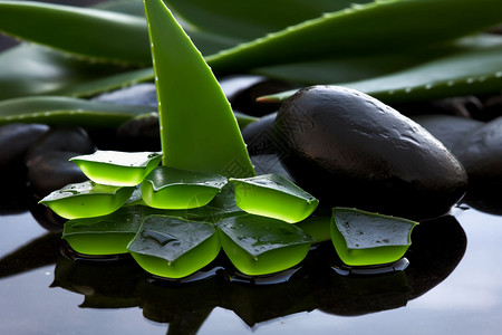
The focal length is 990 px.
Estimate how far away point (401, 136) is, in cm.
41.2
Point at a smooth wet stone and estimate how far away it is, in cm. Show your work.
Position in the image: (366, 155)
Edges: (277, 117), (460, 195)
Size in pixels = √((460 − 277)² + (195 − 117)²) = 199 px
Real size ≈ 8.3 cm
Distance = focal length × real size / size in pixels = 990 × 8.3 / 199 = 41.3 cm
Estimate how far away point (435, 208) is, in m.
0.420
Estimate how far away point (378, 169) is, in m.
0.405
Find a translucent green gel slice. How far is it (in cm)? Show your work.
Position in the image: (262, 243)
Edges: (220, 237), (308, 250)
Size in pixels = √((308 − 220)² + (250 − 237)²) = 89 px
Real size ≈ 3.4 cm
Distance = focal length × real size / size in pixels = 990 × 3.4 / 89 = 37.8 cm
